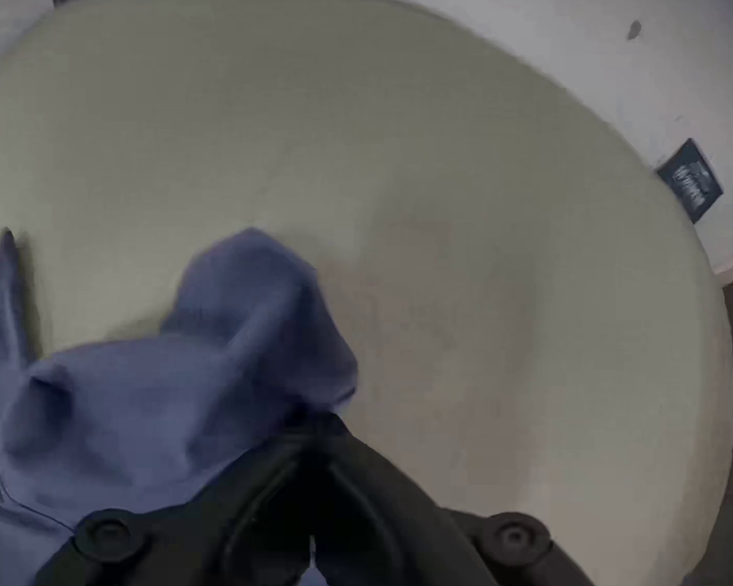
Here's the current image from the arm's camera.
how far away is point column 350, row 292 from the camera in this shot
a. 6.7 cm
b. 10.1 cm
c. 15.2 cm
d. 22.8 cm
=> c
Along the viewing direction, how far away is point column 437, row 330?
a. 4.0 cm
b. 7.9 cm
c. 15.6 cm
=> c
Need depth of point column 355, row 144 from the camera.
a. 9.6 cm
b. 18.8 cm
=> b
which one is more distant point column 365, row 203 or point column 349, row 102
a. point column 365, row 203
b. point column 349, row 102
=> b
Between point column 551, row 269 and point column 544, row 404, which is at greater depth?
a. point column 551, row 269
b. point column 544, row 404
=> a
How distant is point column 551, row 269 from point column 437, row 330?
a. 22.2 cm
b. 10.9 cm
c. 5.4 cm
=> b
